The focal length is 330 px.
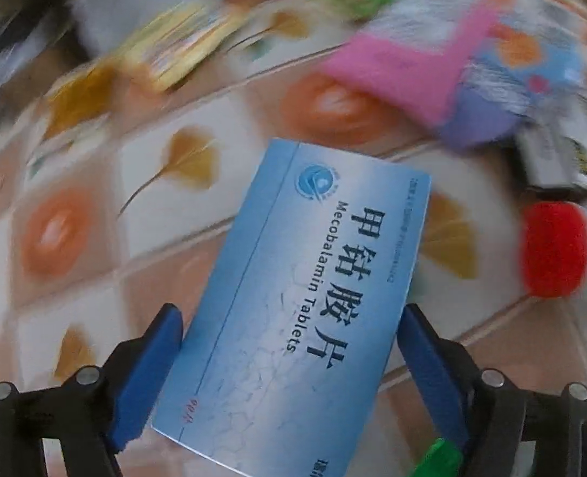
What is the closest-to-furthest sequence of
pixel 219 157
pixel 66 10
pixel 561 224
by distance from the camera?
pixel 561 224 < pixel 219 157 < pixel 66 10

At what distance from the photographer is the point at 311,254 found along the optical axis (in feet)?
0.40

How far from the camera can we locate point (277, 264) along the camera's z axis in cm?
12.2

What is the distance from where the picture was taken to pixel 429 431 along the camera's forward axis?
116mm

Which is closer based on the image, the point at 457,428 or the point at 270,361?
the point at 457,428

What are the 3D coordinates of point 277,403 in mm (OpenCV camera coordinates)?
(-5, 58, 106)

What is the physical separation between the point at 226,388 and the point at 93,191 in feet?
0.52

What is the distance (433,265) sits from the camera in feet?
0.47

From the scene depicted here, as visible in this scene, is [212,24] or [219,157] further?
[212,24]

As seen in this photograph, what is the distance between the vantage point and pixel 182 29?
210 mm

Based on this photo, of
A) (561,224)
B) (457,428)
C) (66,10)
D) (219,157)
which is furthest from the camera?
(66,10)

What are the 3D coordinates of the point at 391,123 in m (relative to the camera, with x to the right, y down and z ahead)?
(0.056, -0.065, 0.176)

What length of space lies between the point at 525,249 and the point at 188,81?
23.6 cm

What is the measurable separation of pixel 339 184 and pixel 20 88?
3.602ft

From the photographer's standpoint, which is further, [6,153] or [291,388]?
[6,153]

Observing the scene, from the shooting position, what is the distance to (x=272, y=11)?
0.781ft

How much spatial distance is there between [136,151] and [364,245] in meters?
0.16

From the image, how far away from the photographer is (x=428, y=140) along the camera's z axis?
0.552 ft

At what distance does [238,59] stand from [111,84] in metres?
0.11

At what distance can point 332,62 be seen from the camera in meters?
0.20

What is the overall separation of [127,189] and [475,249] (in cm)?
19.7

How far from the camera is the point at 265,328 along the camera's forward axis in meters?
0.12

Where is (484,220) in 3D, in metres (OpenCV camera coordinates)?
(0.096, -0.008, 0.147)
